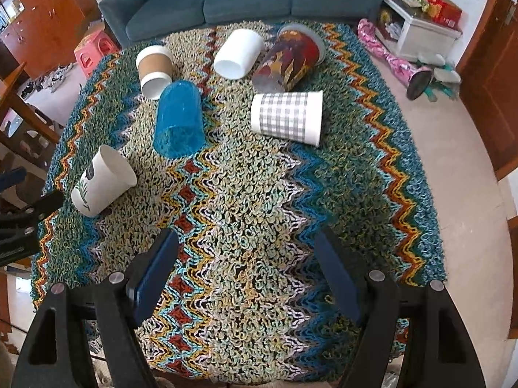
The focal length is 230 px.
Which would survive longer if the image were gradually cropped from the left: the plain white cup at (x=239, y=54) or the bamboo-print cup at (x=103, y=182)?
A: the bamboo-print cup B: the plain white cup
B
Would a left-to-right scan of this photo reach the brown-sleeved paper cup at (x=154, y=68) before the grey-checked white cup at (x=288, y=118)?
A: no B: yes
B
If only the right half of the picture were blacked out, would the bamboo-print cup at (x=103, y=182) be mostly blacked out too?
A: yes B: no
B
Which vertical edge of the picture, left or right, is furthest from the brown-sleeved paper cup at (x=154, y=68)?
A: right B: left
A
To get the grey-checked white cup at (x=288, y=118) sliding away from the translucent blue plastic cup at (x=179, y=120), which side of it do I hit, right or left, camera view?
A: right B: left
B
